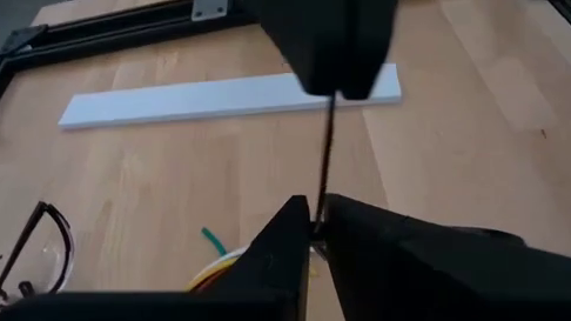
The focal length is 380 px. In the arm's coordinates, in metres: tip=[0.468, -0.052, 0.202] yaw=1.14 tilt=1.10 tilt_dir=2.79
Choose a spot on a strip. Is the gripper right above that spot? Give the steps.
Strip: at (266, 94)
Where the gripper would land: (320, 213)
Offset right in the image: about -0.062 m
Offset up in the image: about 0.272 m
Image right, in the arm's axes = (cos(yaw), sin(yaw)) = (cos(1.14), sin(1.14)) = (0.418, 0.909)
Image up, in the arm's axes = (-sin(yaw), cos(yaw)) = (-0.909, 0.418)
Move = offset right * image right + offset up * image up = -0.062 * (0.418, 0.909) + 0.272 * (-0.909, 0.418) = (-0.273, 0.057) m
New position = tip + move = (0.468, -0.052) + (-0.273, 0.057) = (0.195, 0.005) m
Length of the move = sqrt((-0.273)^2 + 0.057^2) = 0.279 m
Lined up (within 0.02 m)? 0.279 >= 0.02, so no
